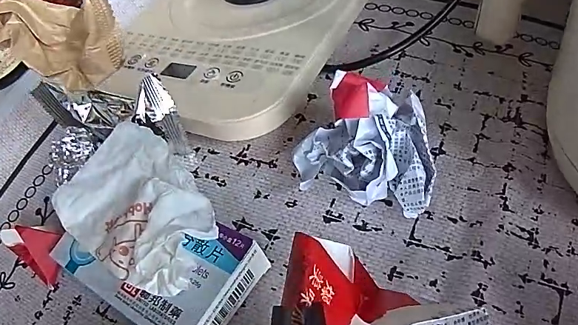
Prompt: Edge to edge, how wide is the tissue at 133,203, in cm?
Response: The tissue at 133,203 is roughly 6.4 centimeters across.

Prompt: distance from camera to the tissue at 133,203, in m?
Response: In this image, the depth of the tissue at 133,203 is roughly 0.219 meters.

